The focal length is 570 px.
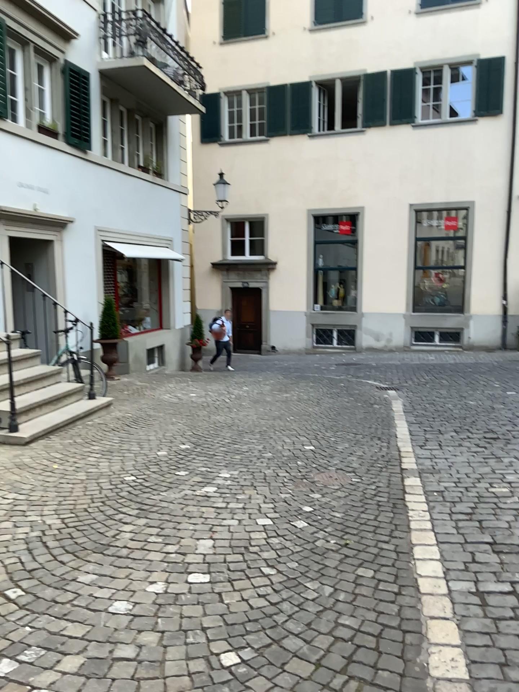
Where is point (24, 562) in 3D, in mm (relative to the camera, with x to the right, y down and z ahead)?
(-1283, 1185, 3115)

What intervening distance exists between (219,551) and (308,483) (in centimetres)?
137

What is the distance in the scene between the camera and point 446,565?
311 centimetres

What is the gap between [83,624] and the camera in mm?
2518

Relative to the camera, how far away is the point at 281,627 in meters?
2.53

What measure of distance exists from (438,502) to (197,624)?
217 cm

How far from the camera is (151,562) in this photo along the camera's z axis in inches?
123

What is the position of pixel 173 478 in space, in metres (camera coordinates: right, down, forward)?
(-0.70, 1.07, 4.59)

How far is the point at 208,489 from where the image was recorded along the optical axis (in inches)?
171

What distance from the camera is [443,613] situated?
2.63m

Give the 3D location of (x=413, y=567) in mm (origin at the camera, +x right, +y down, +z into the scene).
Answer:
(823, 1203, 3086)

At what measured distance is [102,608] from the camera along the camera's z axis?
2646mm

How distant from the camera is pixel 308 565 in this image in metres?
3.12

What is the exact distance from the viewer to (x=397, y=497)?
4188 mm
